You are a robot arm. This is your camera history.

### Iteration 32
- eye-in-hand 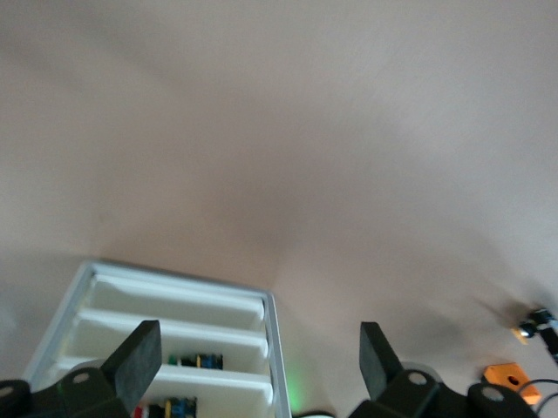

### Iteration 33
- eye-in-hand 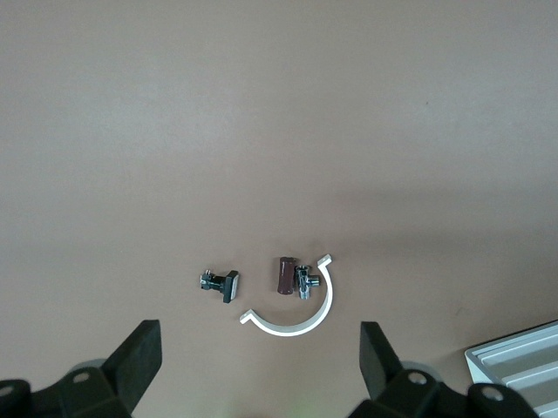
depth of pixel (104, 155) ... 570 millimetres
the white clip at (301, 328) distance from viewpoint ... 614 millimetres
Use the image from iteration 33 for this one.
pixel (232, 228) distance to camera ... 594 millimetres
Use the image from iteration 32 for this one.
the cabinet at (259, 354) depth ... 492 millimetres
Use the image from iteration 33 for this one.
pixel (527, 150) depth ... 573 millimetres
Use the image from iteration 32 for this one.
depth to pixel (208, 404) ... 442 millimetres
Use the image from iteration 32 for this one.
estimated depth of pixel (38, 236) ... 456 millimetres
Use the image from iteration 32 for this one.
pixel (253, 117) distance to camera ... 394 millimetres
